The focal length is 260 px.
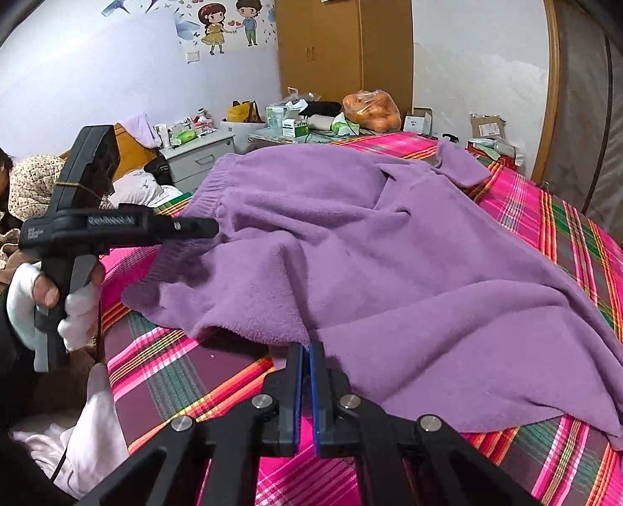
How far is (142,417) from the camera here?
112 millimetres

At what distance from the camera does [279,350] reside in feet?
0.474

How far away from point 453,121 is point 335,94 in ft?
2.627

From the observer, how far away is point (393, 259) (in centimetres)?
18.7

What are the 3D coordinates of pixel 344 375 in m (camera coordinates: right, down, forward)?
(0.013, 0.047, 0.093)

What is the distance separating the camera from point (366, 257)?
0.627ft

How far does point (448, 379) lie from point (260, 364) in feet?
0.375

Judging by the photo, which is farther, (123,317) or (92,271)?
(123,317)

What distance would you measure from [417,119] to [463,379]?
179.5 cm

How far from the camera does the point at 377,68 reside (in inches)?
48.14

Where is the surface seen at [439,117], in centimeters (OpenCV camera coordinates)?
(87.9, -96.1, 145.9)

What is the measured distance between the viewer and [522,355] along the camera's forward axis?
0.395 ft

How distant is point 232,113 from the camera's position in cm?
146.2

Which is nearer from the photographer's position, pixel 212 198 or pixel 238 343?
pixel 238 343

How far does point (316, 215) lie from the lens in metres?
0.211

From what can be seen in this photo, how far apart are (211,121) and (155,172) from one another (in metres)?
0.564

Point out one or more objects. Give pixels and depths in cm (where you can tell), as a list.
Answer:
- purple garment [394, 256]: 18.9 cm
- plaid bedspread [583, 235]

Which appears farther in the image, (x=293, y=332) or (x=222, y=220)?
(x=222, y=220)
